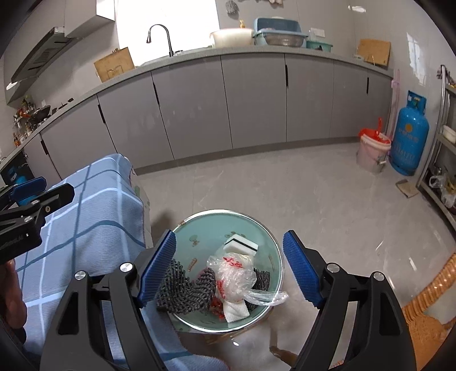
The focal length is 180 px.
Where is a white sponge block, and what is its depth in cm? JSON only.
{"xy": [236, 244], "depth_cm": 33.5}
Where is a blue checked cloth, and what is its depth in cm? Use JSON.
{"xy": [97, 232], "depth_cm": 20.6}
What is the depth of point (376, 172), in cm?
93.5
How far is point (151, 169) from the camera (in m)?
1.251
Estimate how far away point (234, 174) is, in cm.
112.5
